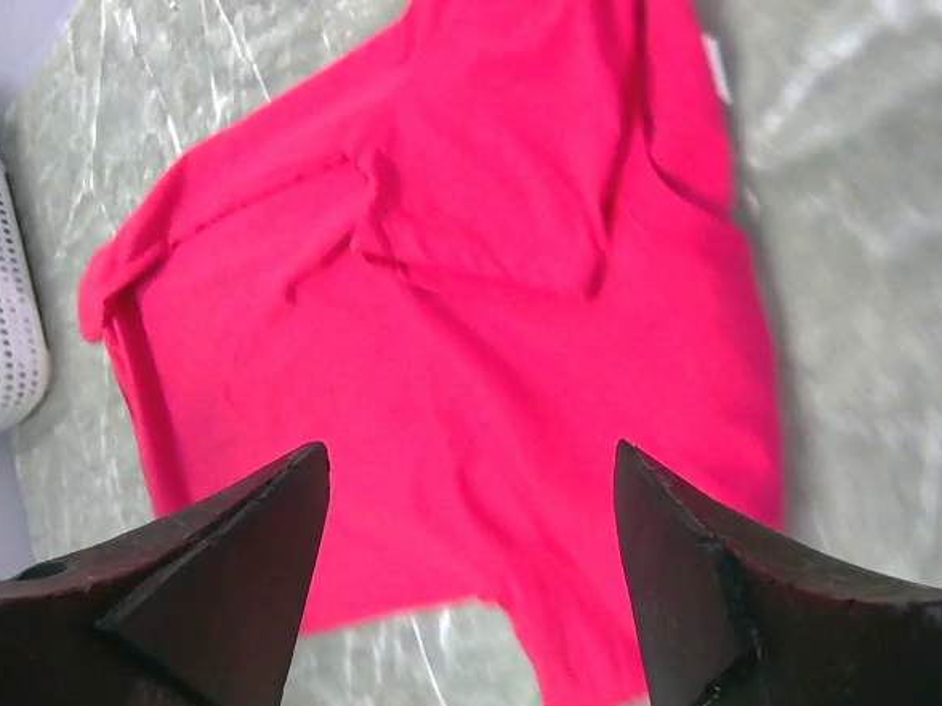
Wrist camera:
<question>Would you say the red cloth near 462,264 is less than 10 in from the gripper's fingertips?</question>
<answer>Yes.</answer>
